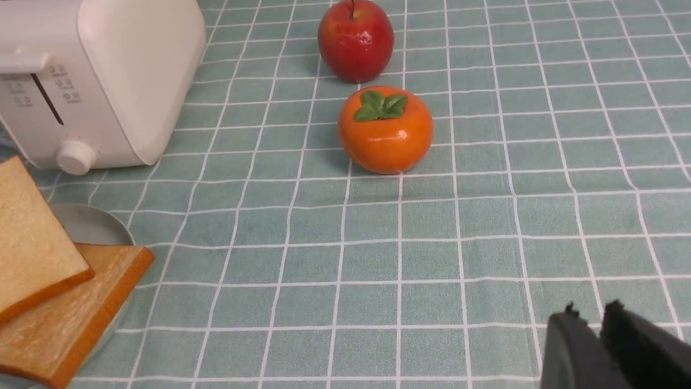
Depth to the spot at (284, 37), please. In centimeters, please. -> 72.1cm.
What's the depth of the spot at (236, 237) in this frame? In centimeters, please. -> 49.9cm.
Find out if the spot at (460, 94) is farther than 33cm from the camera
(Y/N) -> Y.
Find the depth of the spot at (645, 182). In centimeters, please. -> 48.1cm.
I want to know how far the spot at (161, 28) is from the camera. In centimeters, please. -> 56.7cm.
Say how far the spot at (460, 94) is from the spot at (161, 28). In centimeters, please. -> 30.3cm.
